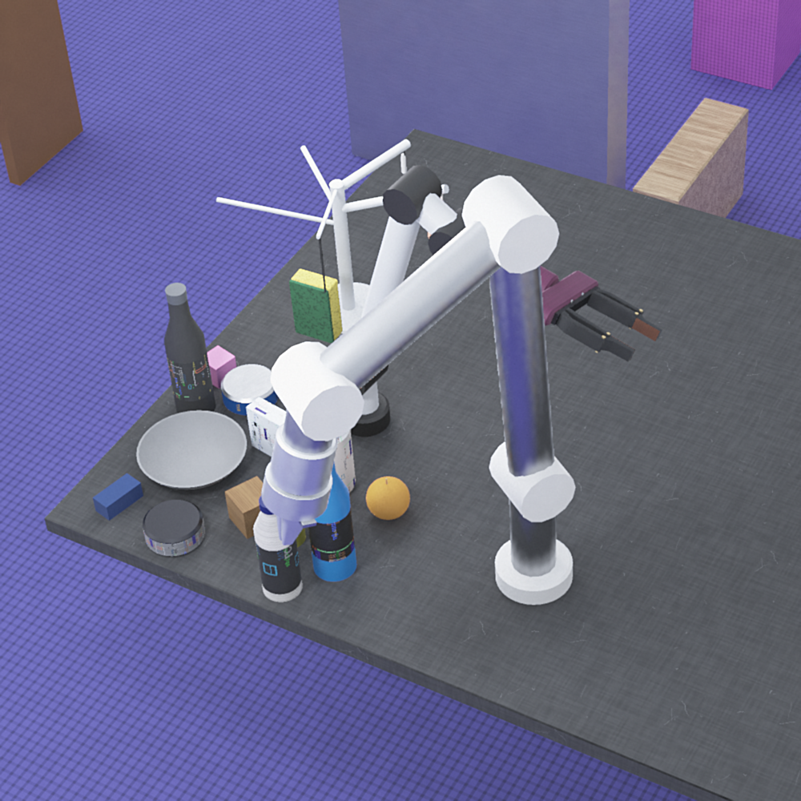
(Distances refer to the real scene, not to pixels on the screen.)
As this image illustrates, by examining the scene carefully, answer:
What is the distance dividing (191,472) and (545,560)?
56.7 centimetres

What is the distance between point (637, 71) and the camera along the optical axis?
191.34 inches

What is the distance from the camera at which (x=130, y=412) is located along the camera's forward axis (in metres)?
4.068

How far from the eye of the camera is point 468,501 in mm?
2864

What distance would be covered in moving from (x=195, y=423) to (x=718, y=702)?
35.20 inches

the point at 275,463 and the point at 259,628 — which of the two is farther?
the point at 259,628

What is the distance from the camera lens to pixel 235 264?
14.437ft

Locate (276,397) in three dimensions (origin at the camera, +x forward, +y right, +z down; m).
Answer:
(3.032, -0.186, -0.004)

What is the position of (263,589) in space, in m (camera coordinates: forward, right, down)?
(2.748, -0.186, 0.258)

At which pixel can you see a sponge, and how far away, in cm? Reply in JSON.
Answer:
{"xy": [315, 306], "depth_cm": 300.9}

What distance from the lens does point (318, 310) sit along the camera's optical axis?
301.2 centimetres

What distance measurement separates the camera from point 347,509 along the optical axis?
2692 mm

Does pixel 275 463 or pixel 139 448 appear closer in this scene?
pixel 275 463

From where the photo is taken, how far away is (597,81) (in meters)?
4.161

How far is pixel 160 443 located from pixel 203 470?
0.083 meters

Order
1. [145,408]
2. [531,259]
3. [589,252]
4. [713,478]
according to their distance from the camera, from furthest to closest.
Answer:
[145,408], [589,252], [713,478], [531,259]

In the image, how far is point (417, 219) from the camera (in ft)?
8.603

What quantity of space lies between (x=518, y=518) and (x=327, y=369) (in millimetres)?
457
